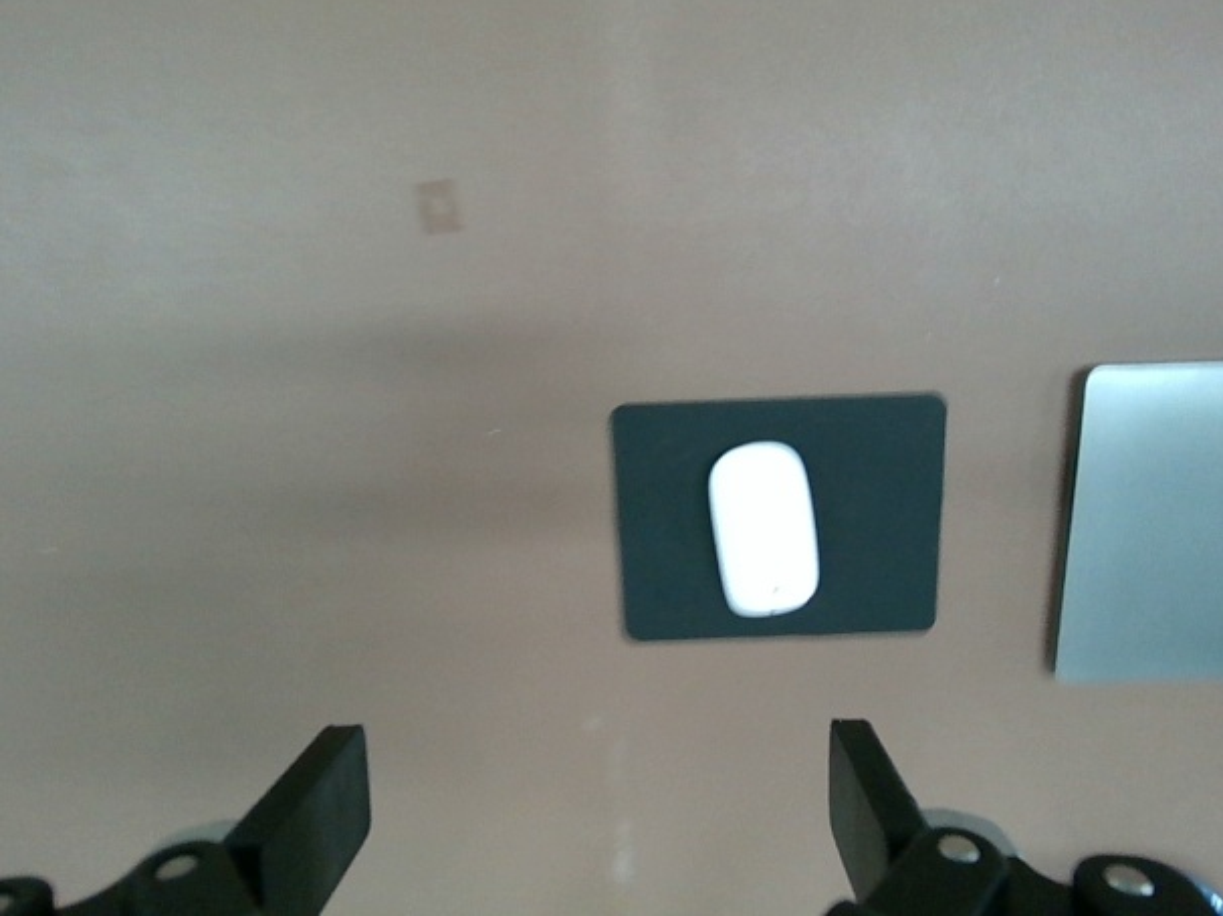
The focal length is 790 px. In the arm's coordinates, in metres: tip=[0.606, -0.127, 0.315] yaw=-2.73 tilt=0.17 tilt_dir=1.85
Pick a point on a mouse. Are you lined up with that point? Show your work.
Mouse: pixel (765, 529)
Spot straight below the gripper: (646, 403)
Offset right in the image ≈ 0.074 m
Offset up in the image ≈ -0.081 m
Image right, in the arm's axes = (cos(yaw), sin(yaw)) = (cos(-2.73), sin(-2.73)) = (-0.916, -0.400)
Image up, in the arm's axes = (-sin(yaw), cos(yaw)) = (0.400, -0.916)
Move = offset right * image right + offset up * image up = 0.074 * (-0.916, -0.400) + (-0.081) * (0.400, -0.916) = (-0.100, 0.045) m
Goal = tip + move = (0.606, -0.127) + (-0.100, 0.045) = (0.506, -0.082) m
Distance to move = sqrt((-0.100)^2 + 0.045^2) = 0.110 m
Lined up (within 0.02 m)? 0.110 >= 0.02, so no
